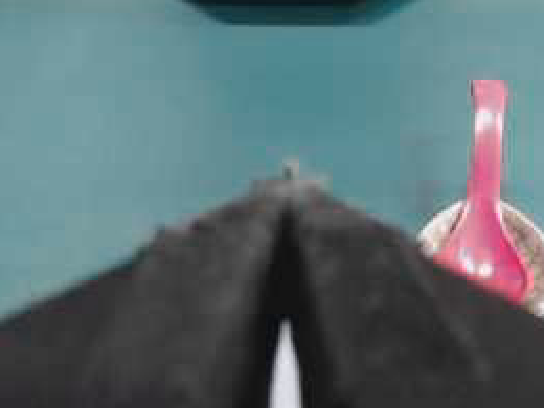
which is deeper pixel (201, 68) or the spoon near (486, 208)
Pixel (201, 68)
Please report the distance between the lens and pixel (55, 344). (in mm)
78mm
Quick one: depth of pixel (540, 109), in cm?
69.9cm
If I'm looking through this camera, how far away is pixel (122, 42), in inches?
29.3in
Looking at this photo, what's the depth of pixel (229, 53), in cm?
73.9cm
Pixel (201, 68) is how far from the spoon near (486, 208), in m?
0.225m
